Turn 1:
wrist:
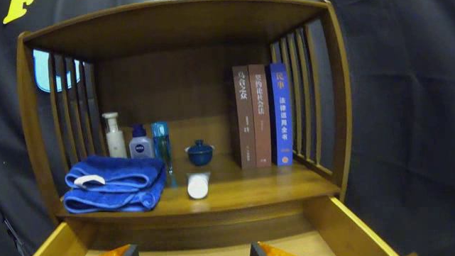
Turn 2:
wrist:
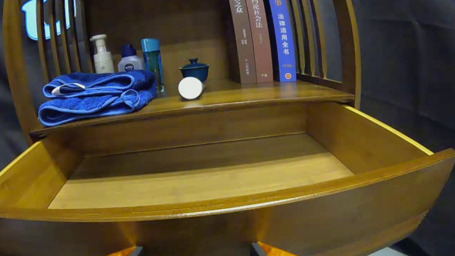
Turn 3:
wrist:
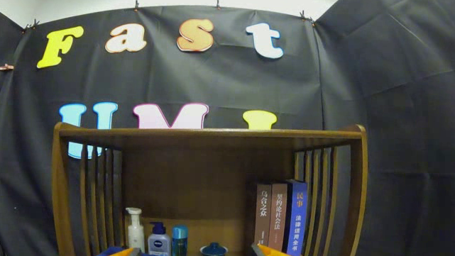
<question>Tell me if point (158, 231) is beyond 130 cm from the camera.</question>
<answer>No</answer>
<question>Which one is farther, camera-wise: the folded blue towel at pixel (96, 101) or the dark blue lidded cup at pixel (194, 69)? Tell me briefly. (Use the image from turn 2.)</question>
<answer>The dark blue lidded cup is further away.</answer>
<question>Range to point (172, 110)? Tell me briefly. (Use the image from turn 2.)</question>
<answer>The depth is 30.6 cm.</answer>
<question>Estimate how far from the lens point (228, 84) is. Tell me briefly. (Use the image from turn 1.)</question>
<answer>Close to 58.6 cm.</answer>
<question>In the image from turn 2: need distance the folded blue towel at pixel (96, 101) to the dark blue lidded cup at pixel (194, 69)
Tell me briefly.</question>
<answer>Roughly 25.7 cm in a straight line.</answer>
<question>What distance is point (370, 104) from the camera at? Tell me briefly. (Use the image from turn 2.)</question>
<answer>It's 81.2 cm away.</answer>
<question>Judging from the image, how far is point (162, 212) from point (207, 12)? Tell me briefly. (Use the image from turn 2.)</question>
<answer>Roughly 62.2 cm in a straight line.</answer>
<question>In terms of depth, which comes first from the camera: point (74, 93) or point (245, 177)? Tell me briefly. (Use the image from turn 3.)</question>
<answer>The closer one is point (245, 177).</answer>
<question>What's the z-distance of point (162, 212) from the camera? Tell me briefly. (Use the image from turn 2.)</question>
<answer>11.9 cm from the camera.</answer>
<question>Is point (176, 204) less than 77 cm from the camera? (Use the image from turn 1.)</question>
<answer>Yes</answer>
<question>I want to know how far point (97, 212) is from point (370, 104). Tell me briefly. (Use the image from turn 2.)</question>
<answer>Approximately 97.5 cm.</answer>
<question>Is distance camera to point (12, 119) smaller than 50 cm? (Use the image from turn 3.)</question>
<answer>No</answer>
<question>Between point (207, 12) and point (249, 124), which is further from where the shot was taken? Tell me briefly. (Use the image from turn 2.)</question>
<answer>Point (207, 12), I'd say.</answer>
